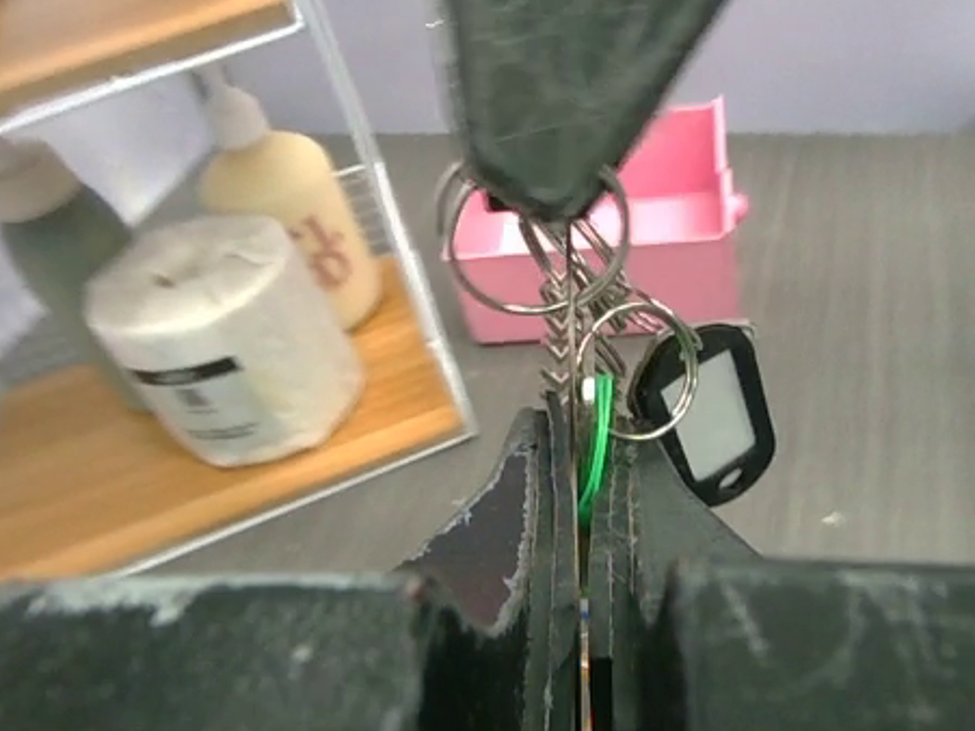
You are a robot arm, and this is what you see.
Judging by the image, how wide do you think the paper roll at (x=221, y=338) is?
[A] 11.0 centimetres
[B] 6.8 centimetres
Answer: A
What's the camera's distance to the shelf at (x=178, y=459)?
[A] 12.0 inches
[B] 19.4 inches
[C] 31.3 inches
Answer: B
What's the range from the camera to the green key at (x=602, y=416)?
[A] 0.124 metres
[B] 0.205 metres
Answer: A
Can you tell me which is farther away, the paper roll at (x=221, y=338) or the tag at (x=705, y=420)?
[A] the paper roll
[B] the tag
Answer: A
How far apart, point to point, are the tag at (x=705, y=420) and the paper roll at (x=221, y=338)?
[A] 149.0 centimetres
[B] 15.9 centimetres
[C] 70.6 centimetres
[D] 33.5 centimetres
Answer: D
